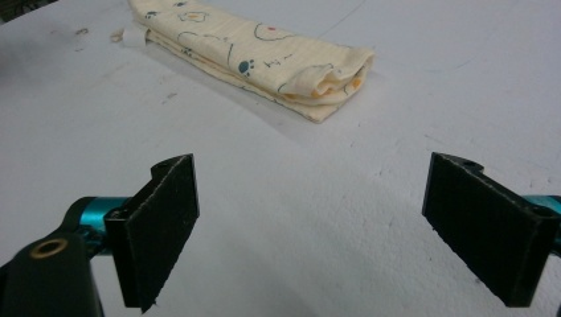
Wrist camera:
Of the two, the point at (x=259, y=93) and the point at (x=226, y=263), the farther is the point at (x=259, y=93).
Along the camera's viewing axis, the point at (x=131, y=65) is 0.302 m out.
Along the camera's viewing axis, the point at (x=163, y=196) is 0.079 m out.
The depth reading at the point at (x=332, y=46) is 0.226 m.
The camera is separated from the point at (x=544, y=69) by 0.206 m.
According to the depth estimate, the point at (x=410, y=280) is 0.132 m from the camera.
